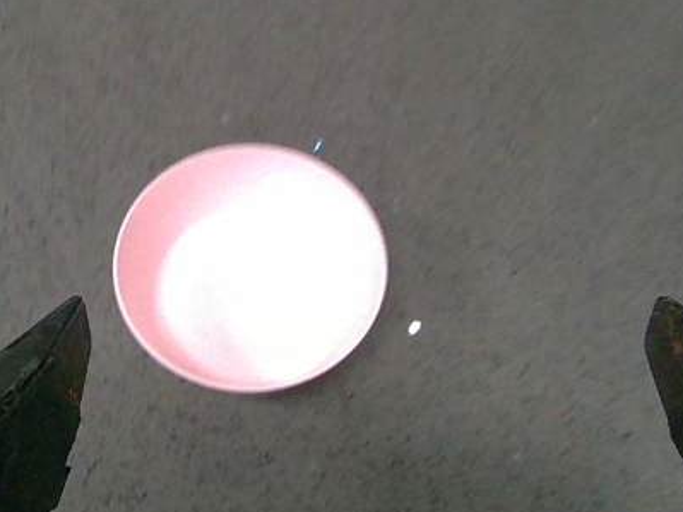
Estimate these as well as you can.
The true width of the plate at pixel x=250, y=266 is 12.2 cm.
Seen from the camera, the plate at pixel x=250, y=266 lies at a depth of 34.9 cm.
